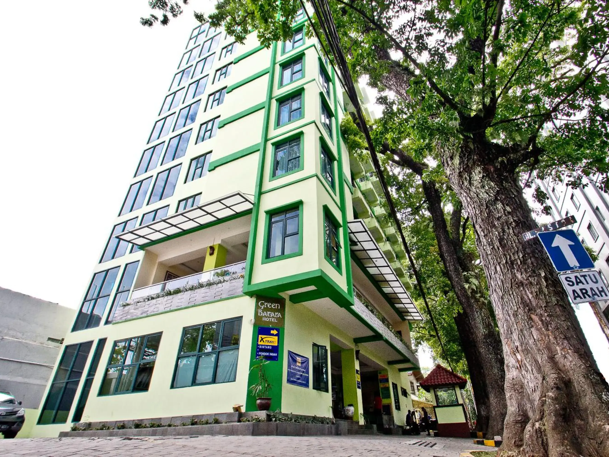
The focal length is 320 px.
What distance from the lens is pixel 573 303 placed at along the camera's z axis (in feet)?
12.9

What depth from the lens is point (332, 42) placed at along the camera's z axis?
17.0ft

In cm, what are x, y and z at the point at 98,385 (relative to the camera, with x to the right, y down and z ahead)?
(-818, 625, 1308)

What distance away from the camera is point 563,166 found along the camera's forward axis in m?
8.28

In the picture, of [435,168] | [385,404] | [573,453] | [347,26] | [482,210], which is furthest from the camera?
[385,404]

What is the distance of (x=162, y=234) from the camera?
1559 cm

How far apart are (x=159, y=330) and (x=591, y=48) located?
1484 centimetres

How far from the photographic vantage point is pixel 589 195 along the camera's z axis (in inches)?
942

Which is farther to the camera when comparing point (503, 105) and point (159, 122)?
point (159, 122)

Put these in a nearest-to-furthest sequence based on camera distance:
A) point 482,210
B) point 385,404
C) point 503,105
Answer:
point 482,210 < point 503,105 < point 385,404

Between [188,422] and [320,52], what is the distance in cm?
1887

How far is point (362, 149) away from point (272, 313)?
9.13 metres

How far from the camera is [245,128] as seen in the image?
1662cm

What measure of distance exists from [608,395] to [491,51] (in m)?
6.26

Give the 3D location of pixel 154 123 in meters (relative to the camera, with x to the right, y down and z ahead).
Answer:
(-11.22, -7.89, 24.61)

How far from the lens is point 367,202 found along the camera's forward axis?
2424 centimetres

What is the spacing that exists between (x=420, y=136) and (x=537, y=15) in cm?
281

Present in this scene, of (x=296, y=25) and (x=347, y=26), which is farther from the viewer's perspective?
(x=296, y=25)

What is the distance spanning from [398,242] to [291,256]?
57.3 ft

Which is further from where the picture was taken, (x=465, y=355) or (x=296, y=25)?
(x=296, y=25)

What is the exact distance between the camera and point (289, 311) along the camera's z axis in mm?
11444

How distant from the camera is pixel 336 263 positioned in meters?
12.4

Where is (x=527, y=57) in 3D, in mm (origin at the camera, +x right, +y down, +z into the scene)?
(4688, -3598, 6640)
